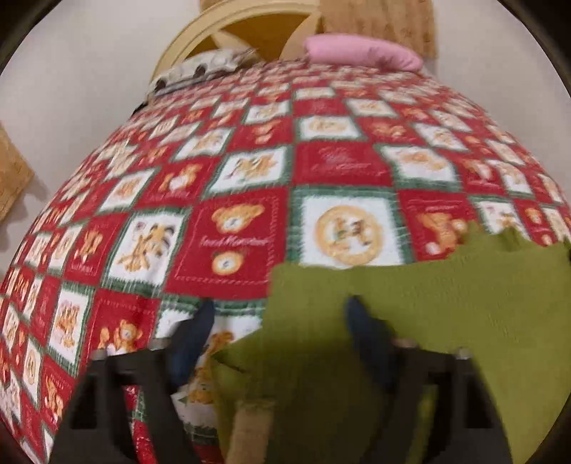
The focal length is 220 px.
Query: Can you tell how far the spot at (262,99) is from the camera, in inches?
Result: 16.3
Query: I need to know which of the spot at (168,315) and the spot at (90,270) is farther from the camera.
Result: spot at (90,270)
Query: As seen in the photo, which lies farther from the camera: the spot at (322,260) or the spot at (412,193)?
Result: spot at (412,193)
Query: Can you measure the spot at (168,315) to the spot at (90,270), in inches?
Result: 5.5
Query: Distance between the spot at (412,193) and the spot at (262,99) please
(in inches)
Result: 15.6
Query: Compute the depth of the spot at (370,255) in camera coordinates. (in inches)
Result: 5.7
